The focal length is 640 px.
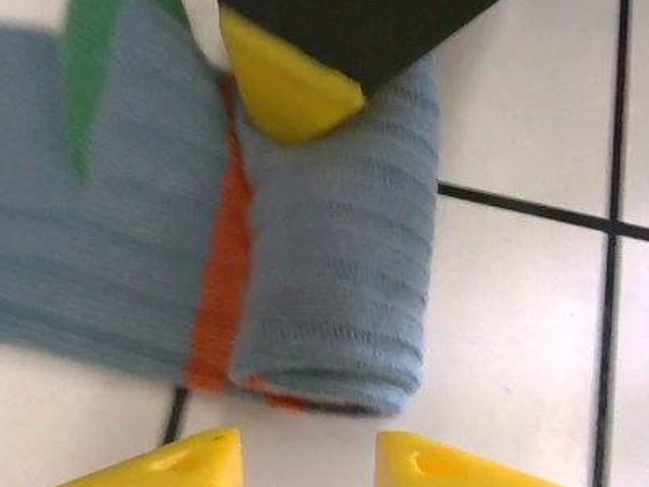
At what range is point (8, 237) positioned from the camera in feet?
0.506

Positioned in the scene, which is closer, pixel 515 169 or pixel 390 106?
pixel 390 106

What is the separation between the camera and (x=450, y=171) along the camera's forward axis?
0.173 metres

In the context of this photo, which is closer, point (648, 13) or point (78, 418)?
point (78, 418)

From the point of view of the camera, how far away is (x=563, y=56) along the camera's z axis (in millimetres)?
188

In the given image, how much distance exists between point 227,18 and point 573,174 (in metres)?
0.104

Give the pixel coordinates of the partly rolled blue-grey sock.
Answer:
(335, 257)

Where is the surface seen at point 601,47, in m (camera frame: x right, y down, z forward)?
(0.081, -0.058, 0.190)

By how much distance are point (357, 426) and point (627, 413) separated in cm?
6.7

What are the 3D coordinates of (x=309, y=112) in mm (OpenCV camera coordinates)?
(-3, -28, 135)

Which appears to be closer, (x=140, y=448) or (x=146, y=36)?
(x=140, y=448)

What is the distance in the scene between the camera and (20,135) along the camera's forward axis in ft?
0.531

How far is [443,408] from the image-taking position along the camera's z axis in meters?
0.155

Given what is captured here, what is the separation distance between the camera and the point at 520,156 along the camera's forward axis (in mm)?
177

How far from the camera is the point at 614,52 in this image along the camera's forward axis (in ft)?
0.623

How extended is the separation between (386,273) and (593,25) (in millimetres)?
116

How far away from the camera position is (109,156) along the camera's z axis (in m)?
0.161

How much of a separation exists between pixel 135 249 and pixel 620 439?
126 mm
